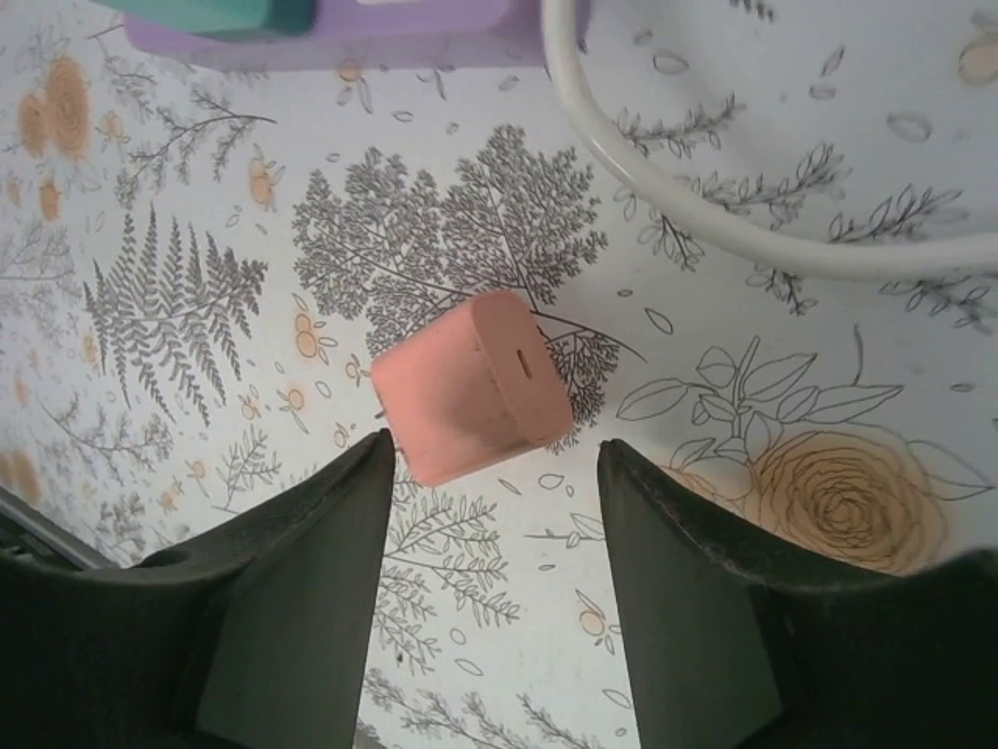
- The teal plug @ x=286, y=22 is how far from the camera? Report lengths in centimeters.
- 15.0 centimeters
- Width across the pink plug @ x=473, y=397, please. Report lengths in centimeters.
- 4.9 centimeters
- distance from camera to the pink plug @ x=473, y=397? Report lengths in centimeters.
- 15.4 centimeters
